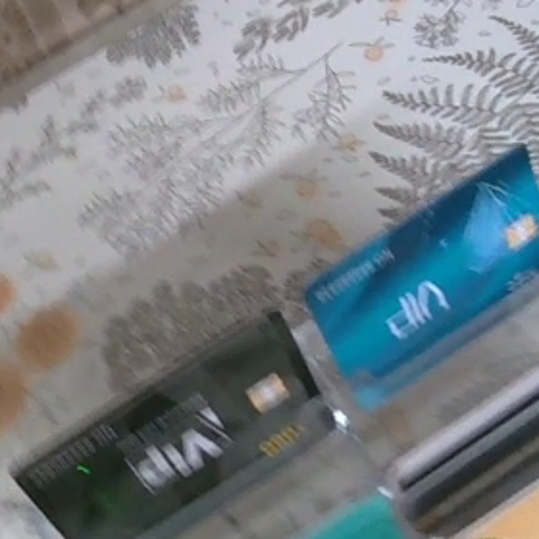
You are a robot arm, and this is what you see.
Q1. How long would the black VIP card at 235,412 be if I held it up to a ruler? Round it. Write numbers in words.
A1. four inches

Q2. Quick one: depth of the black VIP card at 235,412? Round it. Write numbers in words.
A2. nine inches

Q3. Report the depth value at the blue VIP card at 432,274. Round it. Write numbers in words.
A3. nine inches

